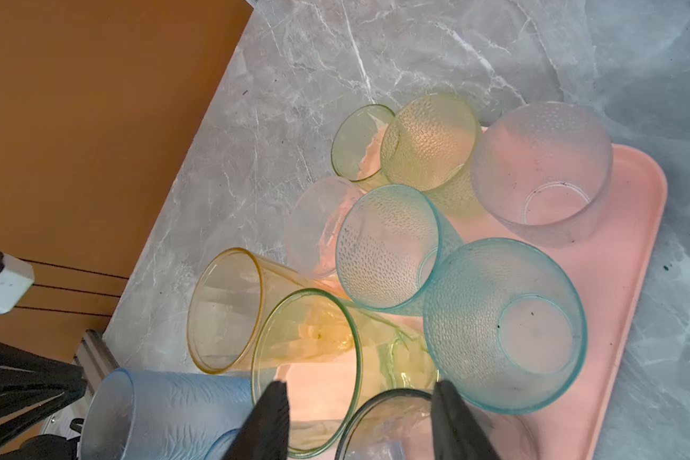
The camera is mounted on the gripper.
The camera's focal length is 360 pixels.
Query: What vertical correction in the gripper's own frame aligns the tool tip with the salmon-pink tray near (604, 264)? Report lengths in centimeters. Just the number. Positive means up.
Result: -6.7
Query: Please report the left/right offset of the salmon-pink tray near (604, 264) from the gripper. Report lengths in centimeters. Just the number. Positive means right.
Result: 17.1
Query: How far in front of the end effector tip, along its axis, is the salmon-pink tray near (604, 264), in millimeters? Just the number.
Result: 149
